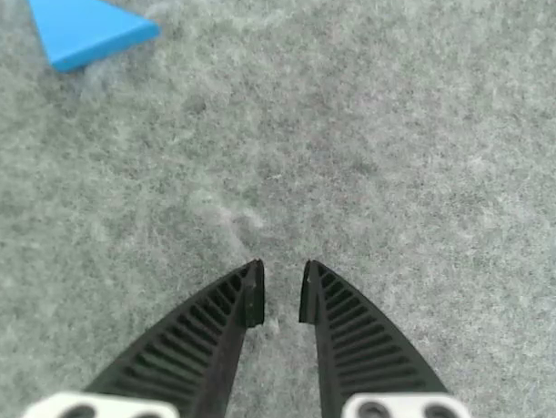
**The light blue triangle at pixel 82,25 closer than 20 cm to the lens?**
Yep.

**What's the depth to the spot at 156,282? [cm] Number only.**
13.6

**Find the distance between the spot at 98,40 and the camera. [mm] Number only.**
138

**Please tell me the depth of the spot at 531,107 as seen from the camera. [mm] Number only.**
182

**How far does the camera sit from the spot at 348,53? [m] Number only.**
0.167

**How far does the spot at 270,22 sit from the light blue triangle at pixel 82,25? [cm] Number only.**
6.7

